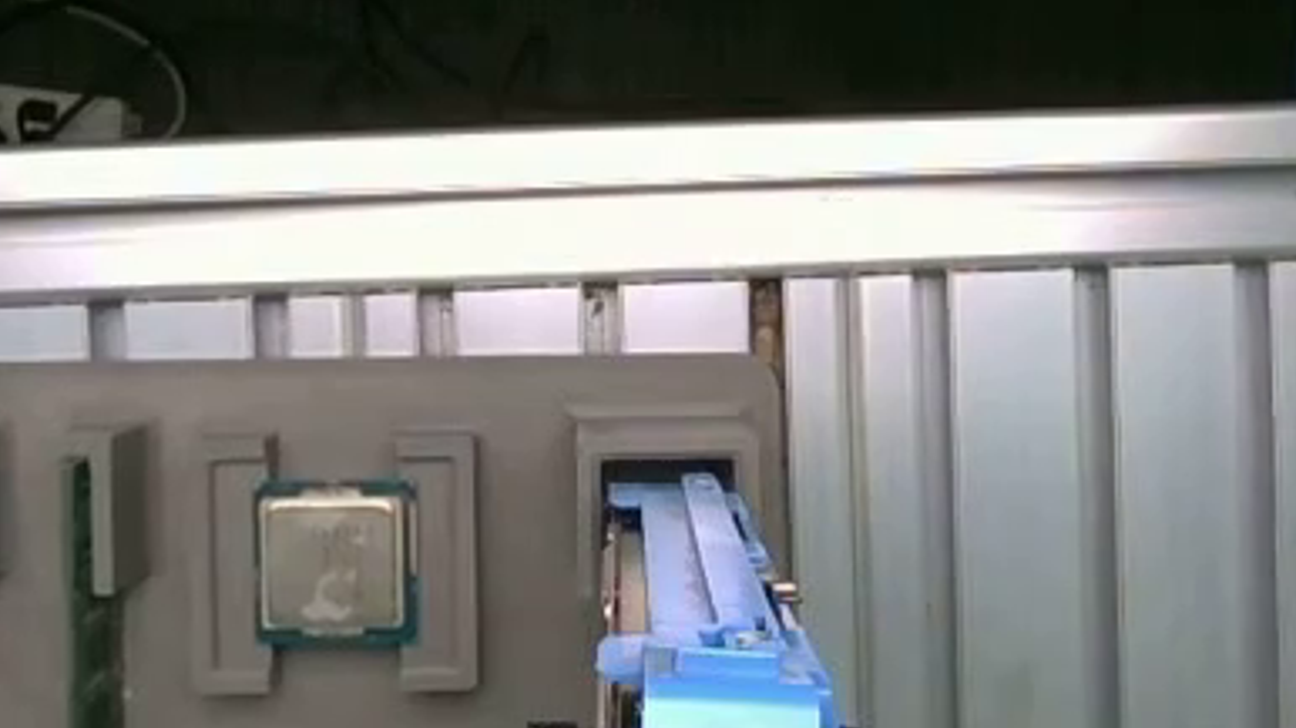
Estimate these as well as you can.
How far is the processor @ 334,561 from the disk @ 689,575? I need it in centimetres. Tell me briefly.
About 13.3 cm apart.
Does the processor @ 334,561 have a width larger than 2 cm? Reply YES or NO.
YES.
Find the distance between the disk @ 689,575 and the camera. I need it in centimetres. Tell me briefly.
Looks like 19.2 cm.
